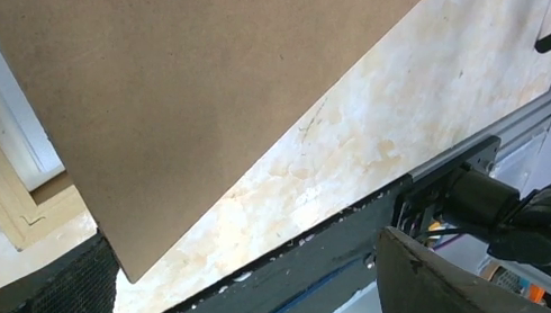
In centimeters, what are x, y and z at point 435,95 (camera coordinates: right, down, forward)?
(13.6, -5.2, 42.6)

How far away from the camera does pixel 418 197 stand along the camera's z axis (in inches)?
18.64

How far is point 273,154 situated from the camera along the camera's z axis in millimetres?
300

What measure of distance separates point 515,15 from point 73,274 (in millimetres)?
484

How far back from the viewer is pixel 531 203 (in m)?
0.450

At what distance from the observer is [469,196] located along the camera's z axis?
490mm

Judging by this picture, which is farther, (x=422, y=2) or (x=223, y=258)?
(x=422, y=2)

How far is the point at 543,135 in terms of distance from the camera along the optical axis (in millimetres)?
739

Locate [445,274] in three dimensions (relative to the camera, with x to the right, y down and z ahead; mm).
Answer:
(36, 25, 105)

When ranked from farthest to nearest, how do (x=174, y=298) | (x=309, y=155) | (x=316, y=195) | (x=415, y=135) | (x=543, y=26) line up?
(x=543, y=26), (x=415, y=135), (x=316, y=195), (x=309, y=155), (x=174, y=298)

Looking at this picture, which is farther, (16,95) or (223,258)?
(223,258)

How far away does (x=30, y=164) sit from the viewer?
0.188 m

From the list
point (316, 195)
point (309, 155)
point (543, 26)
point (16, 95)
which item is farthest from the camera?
point (543, 26)

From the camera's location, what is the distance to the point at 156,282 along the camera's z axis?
27.3cm

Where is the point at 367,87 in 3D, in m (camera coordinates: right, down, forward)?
(0.063, -0.047, 0.343)

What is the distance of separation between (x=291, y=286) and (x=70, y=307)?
0.304 meters

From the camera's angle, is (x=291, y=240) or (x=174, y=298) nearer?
(x=174, y=298)

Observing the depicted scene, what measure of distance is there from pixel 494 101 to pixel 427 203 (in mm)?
141

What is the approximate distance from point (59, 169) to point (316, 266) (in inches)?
10.07

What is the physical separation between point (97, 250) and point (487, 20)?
0.413 meters

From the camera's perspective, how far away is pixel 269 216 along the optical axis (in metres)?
0.327

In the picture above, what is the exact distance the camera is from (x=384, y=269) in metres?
0.137

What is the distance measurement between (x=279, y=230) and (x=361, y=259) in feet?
0.464
